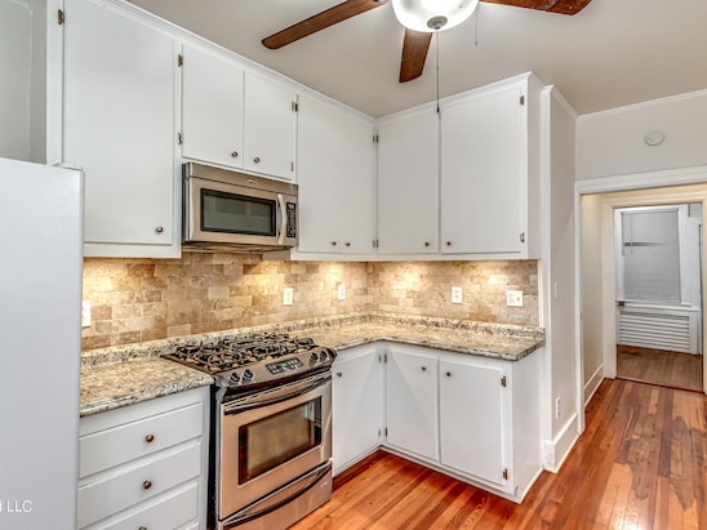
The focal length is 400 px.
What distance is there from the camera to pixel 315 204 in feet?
8.78

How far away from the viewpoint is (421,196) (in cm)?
294

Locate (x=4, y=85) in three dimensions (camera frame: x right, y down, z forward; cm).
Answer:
(-146, -75, 161)

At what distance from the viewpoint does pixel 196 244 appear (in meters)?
2.00

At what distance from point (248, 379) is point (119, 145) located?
118 centimetres

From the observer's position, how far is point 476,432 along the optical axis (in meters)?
2.40

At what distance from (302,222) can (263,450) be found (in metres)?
1.35

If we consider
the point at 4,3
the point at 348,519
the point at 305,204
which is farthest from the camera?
the point at 305,204

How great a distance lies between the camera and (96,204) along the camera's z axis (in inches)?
64.9

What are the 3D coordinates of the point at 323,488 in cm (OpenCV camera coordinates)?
(-17, 125, 223)

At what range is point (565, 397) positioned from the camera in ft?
9.85

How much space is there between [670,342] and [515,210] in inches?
200

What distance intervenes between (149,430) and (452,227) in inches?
84.2

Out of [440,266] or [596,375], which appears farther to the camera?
[596,375]

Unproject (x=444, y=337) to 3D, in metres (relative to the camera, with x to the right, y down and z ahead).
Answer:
(0.62, 0.49, 2.75)

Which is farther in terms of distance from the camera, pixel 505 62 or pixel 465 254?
pixel 465 254

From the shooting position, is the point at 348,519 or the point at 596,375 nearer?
the point at 348,519

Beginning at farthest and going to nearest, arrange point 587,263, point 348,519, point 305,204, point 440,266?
point 587,263, point 440,266, point 305,204, point 348,519

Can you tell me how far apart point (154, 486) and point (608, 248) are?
4.99m

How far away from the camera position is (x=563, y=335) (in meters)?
2.98

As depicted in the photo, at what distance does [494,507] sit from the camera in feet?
7.52

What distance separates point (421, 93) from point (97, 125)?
6.44 feet

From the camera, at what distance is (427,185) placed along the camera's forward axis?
9.55 feet
